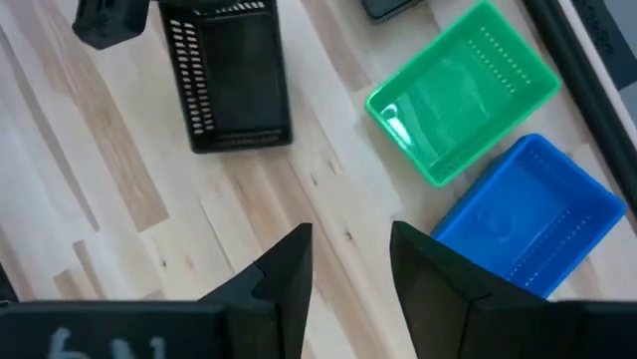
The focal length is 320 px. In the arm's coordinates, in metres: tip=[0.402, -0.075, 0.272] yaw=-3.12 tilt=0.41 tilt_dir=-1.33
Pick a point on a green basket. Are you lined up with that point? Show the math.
Green basket: at (460, 92)
Going straight down, the gripper lands at: (353, 205)
Gap right in the picture ≈ 0.123 m
Gap up in the picture ≈ 0.130 m
Picture right, in the arm's axes = (cos(yaw), sin(yaw)) = (cos(-3.12), sin(-3.12)) = (-1.000, -0.022)
Picture up, in the arm's axes = (-sin(yaw), cos(yaw)) = (0.022, -1.000)
Move = gap right * picture right + gap up * picture up = 0.123 * (-1.000, -0.022) + 0.130 * (0.022, -1.000) = (-0.120, -0.133) m
Goal = tip + move = (0.402, -0.075) + (-0.120, -0.133) = (0.282, -0.208) m
Length of the move = sqrt((-0.120)^2 + (-0.133)^2) = 0.179 m
Lined up (within 0.02 m)? 0.179 >= 0.02, so no
